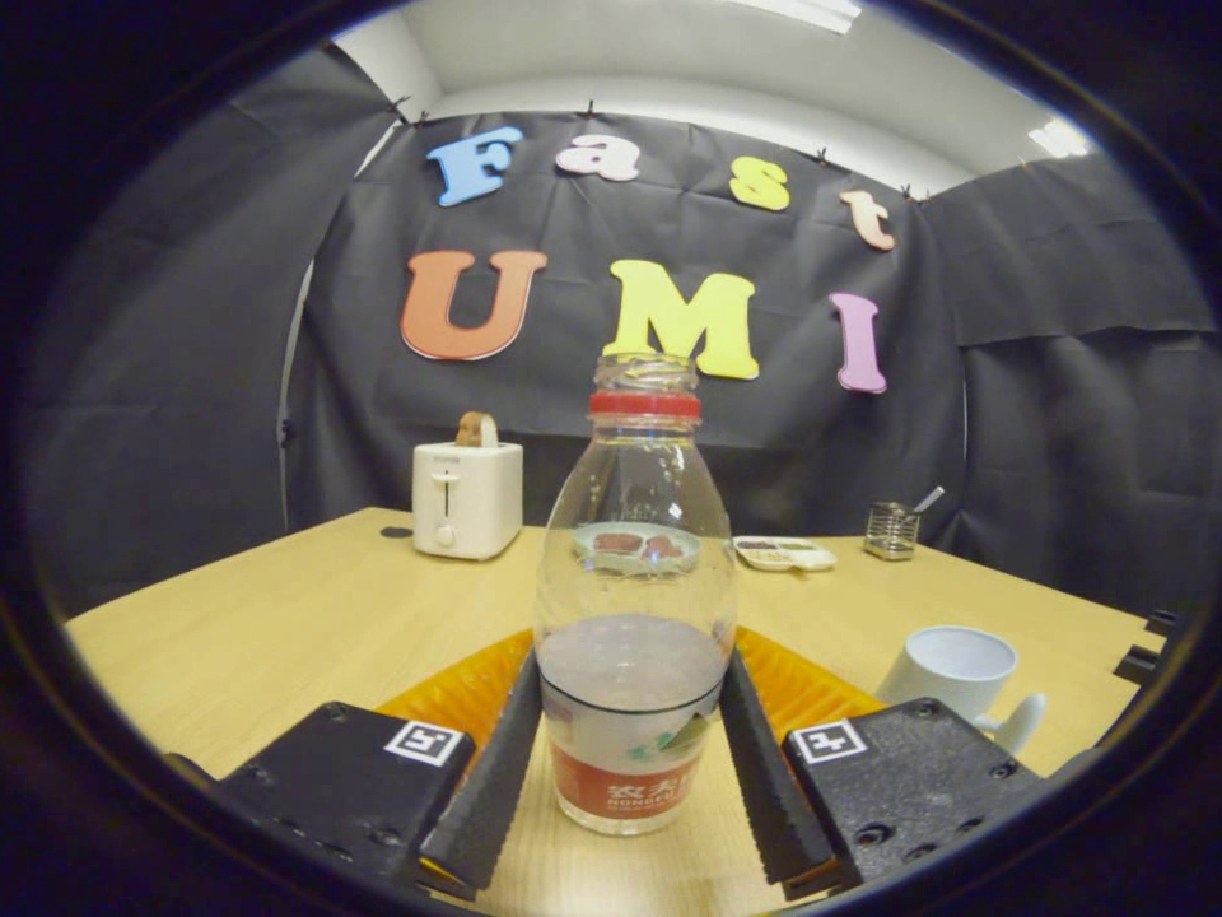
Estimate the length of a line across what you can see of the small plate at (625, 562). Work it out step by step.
Physical span ~ 3.1 cm
Edge pixels: (575, 544), (698, 552)
Span in pixels = sqrt((698 - 575)**2 + (552 - 544)**2) = 123 px
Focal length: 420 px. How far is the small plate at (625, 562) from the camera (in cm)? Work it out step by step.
Distance = focal length * physical span / span in pixels = 420 * 3.1 / 123 = 10.6 cm
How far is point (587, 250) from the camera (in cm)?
79.3
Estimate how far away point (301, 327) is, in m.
0.66
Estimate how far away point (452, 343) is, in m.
0.75
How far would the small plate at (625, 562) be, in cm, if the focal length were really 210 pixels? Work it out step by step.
Distance = focal length * physical span / span in pixels = 210 * 3.1 / 123 = 5.3 cm
